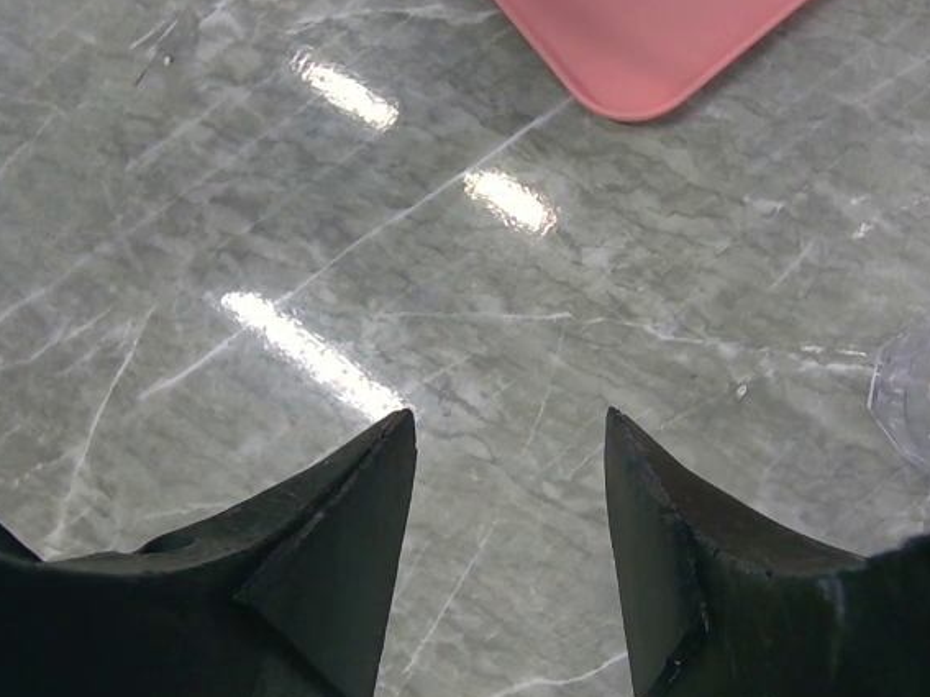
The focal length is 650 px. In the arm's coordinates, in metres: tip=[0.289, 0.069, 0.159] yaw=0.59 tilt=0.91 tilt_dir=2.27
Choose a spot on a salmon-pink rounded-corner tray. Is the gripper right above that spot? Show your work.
Salmon-pink rounded-corner tray: at (632, 31)
Spot straight below the gripper: (569, 397)
Gap right in the image ~ 0.029 m
Gap up in the image ~ 0.166 m
Image right, in the arm's axes = (cos(yaw), sin(yaw)) = (cos(0.59), sin(0.59)) = (0.831, 0.556)
Image up, in the arm's axes = (-sin(yaw), cos(yaw)) = (-0.556, 0.831)
Move = gap right * image right + gap up * image up = 0.029 * (0.831, 0.556) + 0.166 * (-0.556, 0.831) = (-0.068, 0.154) m
Goal = tip + move = (0.289, 0.069) + (-0.068, 0.154) = (0.221, 0.223) m
Distance to move = sqrt((-0.068)**2 + 0.154**2) = 0.168 m
Lined up (within 0.02 m)? 0.168 >= 0.02, so no
